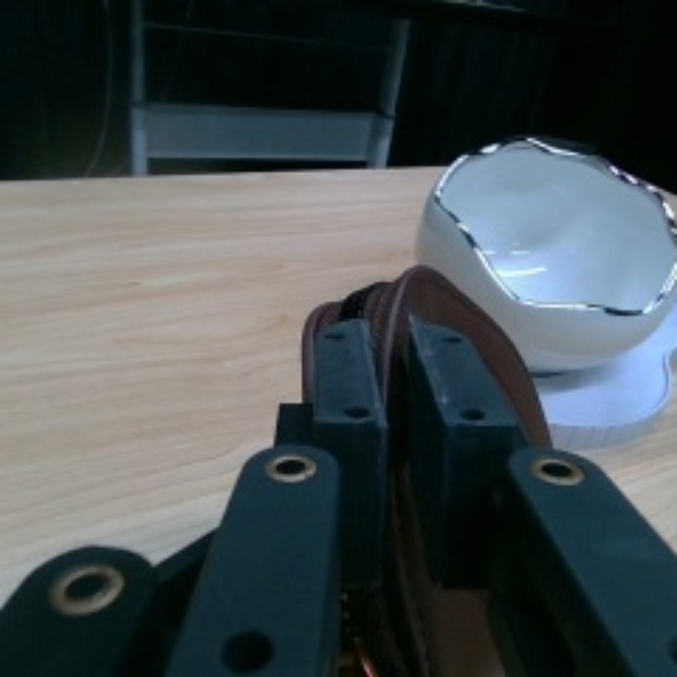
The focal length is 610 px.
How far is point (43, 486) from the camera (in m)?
0.242
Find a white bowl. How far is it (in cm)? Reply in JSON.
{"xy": [554, 235], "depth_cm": 37.5}
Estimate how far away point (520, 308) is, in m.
0.281
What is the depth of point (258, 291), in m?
0.388
